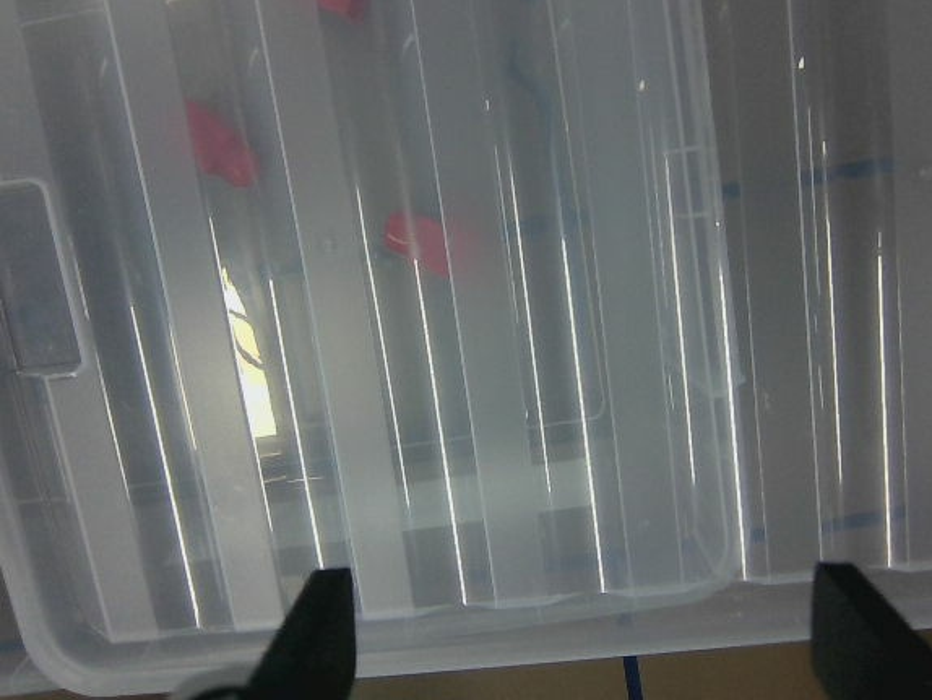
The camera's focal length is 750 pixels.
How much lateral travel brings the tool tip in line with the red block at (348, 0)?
left: 103 millimeters
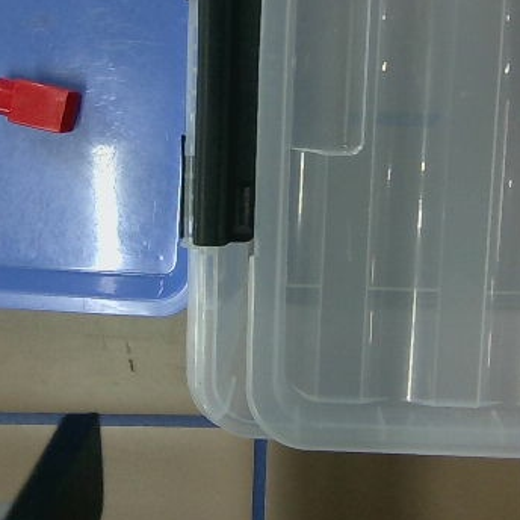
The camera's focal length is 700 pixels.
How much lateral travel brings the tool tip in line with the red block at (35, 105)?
left: 174 millimeters
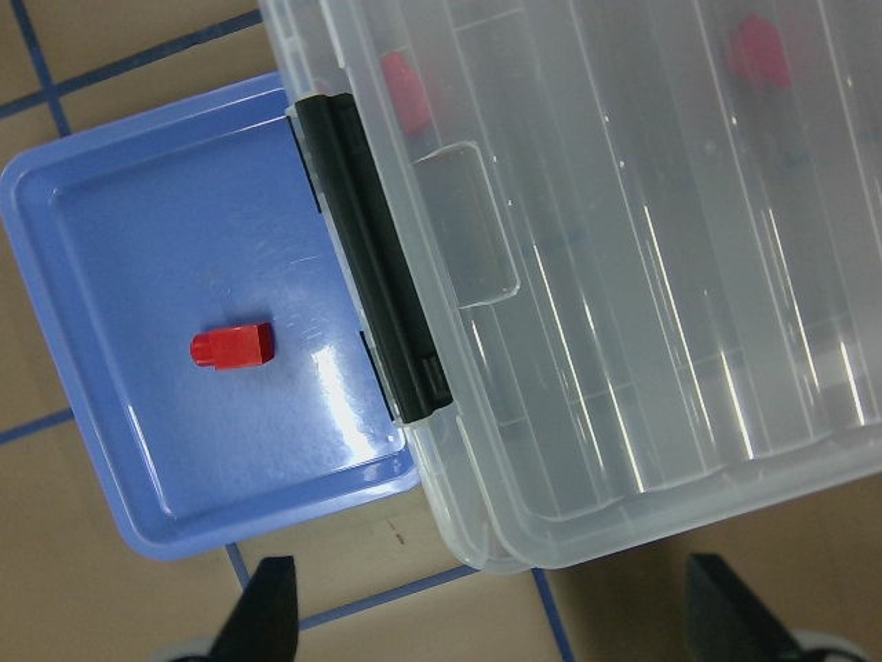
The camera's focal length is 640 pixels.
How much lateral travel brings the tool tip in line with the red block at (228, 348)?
left: 179 millimeters
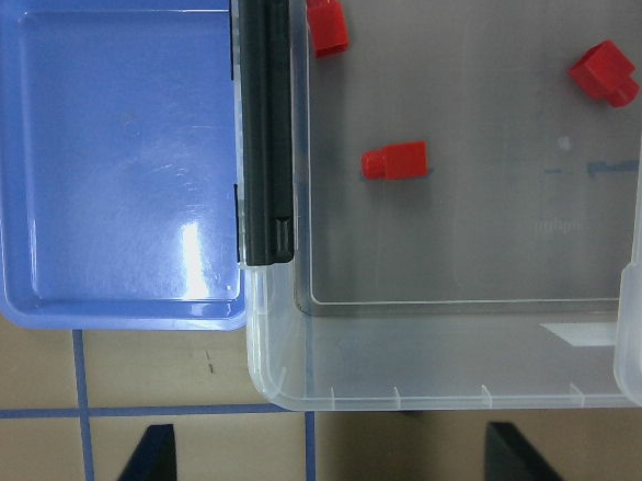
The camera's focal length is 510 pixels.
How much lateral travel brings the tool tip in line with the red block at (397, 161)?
right: 81 millimeters
